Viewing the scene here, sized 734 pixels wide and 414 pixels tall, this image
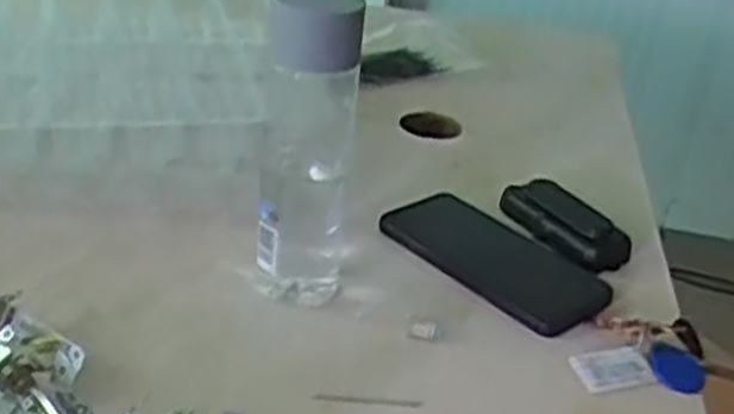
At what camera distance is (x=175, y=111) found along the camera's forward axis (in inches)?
29.53

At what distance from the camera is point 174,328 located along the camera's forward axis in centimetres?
56.9

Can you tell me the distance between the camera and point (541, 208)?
0.734 meters

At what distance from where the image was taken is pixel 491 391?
566mm

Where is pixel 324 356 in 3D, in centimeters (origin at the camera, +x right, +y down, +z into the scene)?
(-2.6, 9.1, 57.2)

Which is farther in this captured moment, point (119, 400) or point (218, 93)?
point (218, 93)

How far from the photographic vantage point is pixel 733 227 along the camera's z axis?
247.7cm

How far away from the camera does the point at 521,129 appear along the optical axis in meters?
0.976

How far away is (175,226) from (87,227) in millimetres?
60

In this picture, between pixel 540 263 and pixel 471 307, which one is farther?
pixel 540 263

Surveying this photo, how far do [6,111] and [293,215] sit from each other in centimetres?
24.8

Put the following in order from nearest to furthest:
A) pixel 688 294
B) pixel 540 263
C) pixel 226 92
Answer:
pixel 540 263 → pixel 226 92 → pixel 688 294

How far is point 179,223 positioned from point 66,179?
0.288 ft

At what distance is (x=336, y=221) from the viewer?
0.630m

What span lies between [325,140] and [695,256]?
219.0cm

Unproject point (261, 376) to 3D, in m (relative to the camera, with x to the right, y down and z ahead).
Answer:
(-0.060, 0.097, 0.535)

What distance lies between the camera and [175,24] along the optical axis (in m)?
0.886

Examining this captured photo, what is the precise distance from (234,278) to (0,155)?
18.8 cm

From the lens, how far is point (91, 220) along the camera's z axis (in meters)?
0.657

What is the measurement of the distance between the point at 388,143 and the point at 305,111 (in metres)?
0.297

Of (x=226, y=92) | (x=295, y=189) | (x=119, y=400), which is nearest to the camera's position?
(x=119, y=400)

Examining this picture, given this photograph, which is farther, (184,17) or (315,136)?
(184,17)

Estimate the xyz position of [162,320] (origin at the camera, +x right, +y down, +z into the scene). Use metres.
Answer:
(-0.126, 0.070, 0.575)
